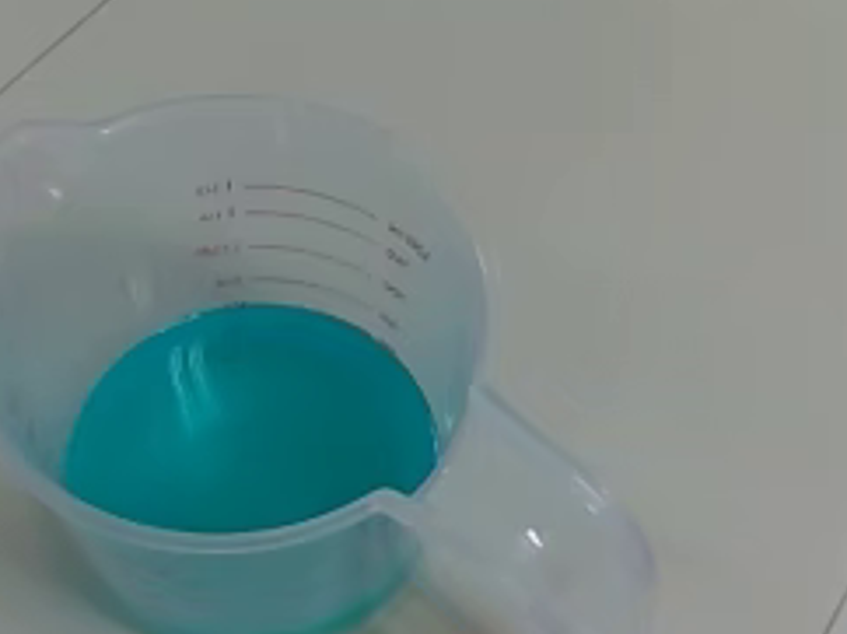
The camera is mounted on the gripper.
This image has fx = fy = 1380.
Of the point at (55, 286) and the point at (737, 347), the point at (737, 347) is lower.
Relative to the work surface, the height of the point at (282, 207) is 0.068 m.
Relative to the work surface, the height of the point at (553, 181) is 0.000 m.
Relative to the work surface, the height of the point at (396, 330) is 0.048 m.
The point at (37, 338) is 0.052 m above the work surface.
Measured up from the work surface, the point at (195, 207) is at 0.066 m.
